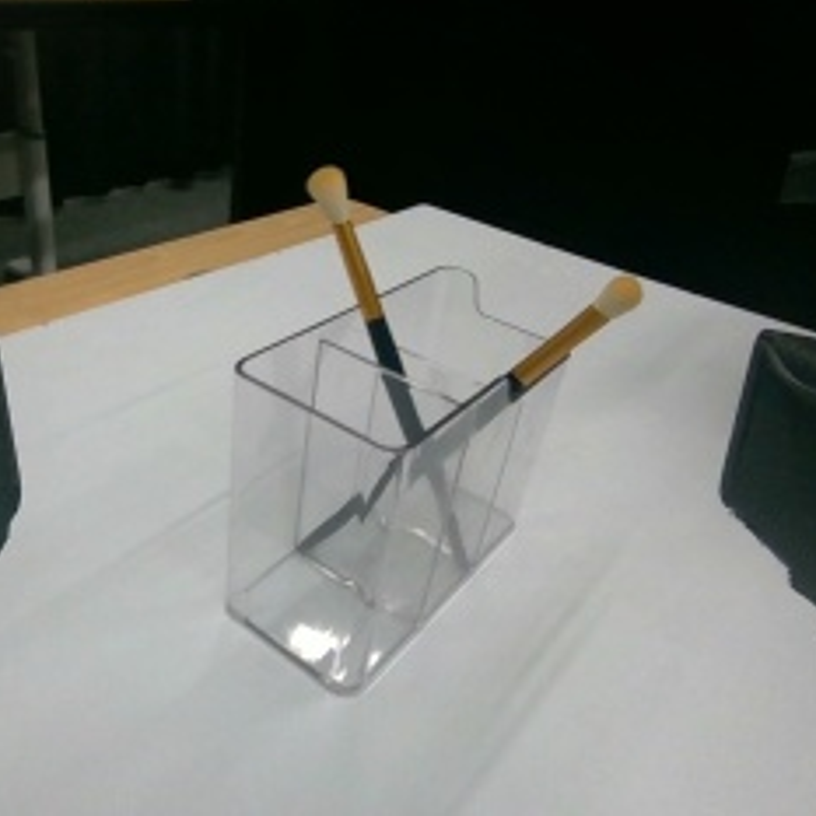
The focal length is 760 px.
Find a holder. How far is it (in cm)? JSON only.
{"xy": [348, 583], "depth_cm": 23.1}
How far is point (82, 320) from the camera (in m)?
0.456
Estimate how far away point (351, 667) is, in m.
0.248
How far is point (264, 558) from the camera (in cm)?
25.2
